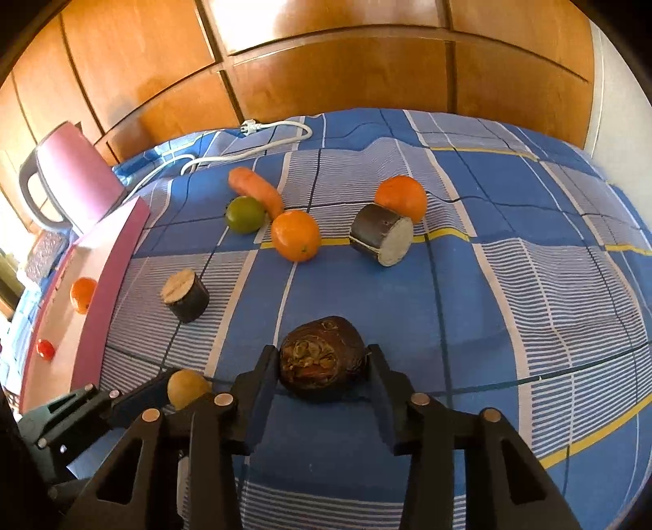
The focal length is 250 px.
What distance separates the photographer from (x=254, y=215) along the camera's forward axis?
0.637 ft

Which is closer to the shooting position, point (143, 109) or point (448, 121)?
point (448, 121)

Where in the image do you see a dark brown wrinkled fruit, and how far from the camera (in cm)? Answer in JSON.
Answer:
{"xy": [322, 363], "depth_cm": 10.3}

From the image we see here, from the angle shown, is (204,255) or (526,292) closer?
(526,292)

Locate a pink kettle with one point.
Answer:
(69, 179)

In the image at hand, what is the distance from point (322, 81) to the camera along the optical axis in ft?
1.054

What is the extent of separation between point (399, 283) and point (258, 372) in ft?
0.315

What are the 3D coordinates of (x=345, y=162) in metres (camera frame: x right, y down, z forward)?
(0.027, -0.131, 0.247)

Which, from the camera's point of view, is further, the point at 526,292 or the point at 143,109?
the point at 143,109

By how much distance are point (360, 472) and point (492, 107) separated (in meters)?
0.544

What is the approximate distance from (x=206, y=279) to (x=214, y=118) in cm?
39.3

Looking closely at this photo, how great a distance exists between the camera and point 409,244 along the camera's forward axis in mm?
154

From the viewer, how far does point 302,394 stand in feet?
0.346

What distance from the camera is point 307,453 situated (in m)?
0.097

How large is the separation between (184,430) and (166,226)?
0.263m

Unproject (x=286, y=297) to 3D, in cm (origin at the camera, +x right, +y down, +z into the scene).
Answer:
(-2.2, 0.8, 15.8)

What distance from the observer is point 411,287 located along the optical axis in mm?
142

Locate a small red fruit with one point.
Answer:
[45, 350]

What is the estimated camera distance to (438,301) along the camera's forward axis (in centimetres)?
13.2

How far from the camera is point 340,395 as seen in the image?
0.106m
